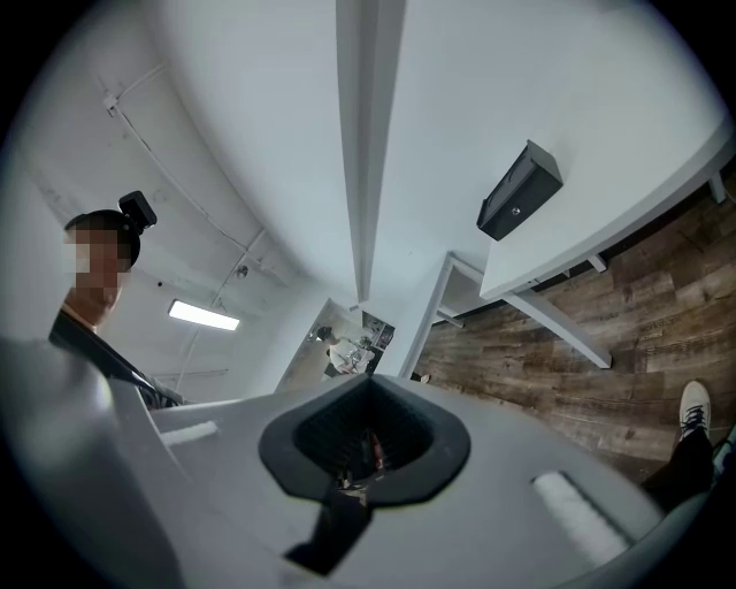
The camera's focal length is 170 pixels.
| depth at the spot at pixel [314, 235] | 1.71 meters |
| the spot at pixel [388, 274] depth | 1.96 meters |
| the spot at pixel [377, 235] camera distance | 1.43 meters |
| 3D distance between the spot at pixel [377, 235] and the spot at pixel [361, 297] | 1.77 meters |
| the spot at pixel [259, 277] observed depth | 2.88 meters |
